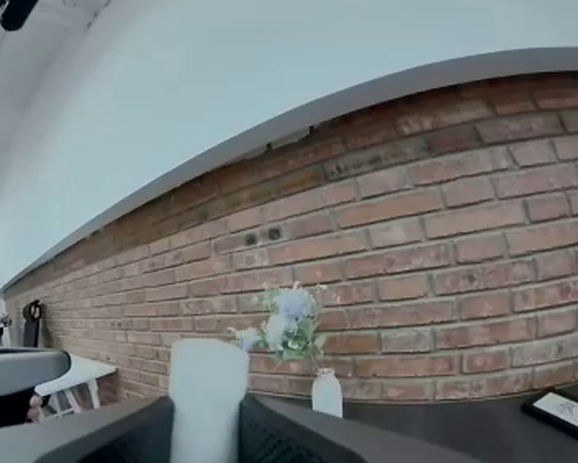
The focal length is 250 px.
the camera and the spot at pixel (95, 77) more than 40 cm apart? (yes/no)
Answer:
yes
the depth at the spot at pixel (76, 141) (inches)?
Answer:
I'd estimate 33.2 in.
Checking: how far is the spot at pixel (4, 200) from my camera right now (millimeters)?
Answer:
Roughly 1471 mm from the viewpoint.
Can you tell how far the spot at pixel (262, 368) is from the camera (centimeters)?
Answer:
60.5 cm.
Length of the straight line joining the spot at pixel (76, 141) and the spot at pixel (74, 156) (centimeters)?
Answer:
Roughly 7.5 cm in a straight line.
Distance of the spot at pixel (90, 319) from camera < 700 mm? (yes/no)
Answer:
no
